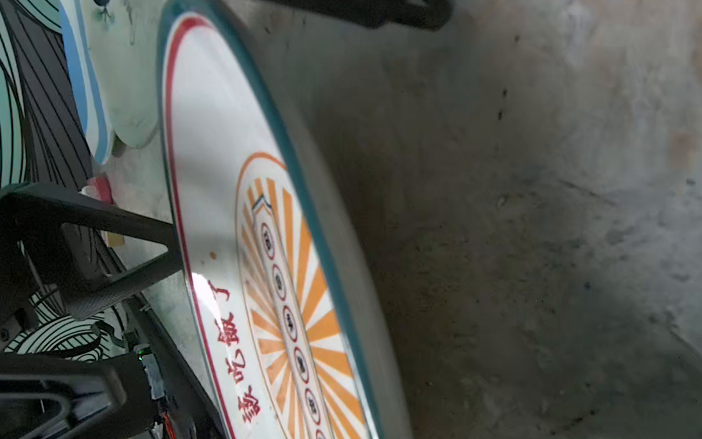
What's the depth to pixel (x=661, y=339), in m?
Approximately 0.068 m
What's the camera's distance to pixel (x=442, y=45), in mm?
Approximately 102 mm
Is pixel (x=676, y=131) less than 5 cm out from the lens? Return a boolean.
False
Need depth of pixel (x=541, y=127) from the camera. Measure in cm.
Approximately 8.3 cm
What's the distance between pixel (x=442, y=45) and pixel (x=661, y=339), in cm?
Approximately 7.4 cm
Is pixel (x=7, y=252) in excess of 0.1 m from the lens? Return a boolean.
True
